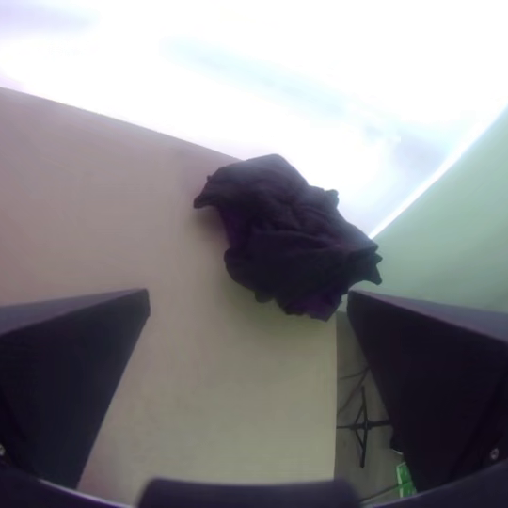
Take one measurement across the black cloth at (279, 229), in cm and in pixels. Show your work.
Actual span ≈ 27.5 cm
Edge pixels: (230, 165), (338, 305)
Span in the image = sqrt((338 - 230)^2 + (305 - 165)^2) = 177 px
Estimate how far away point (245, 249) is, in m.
0.45
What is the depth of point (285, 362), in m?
0.42
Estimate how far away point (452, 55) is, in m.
0.51
